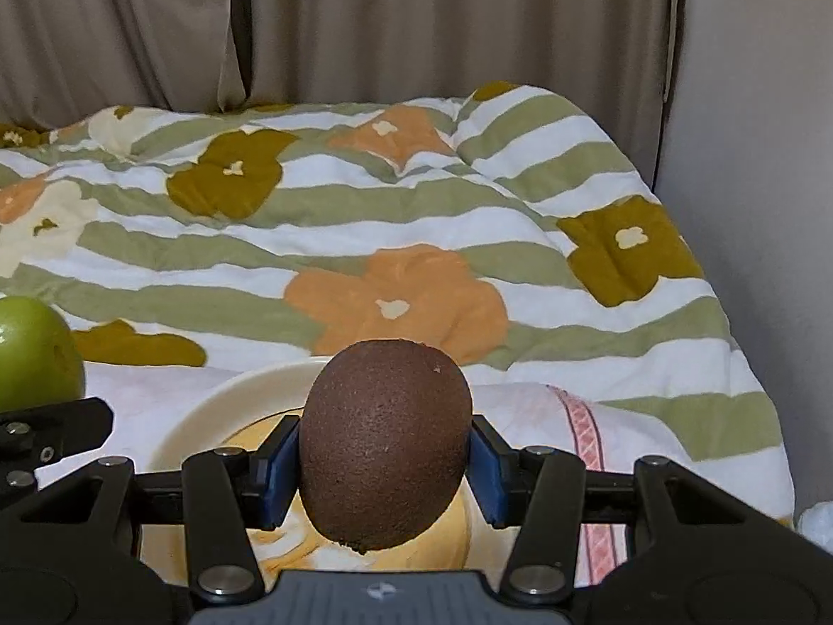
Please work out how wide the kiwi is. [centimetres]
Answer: Roughly 4.1 centimetres.
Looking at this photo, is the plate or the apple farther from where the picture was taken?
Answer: The plate.
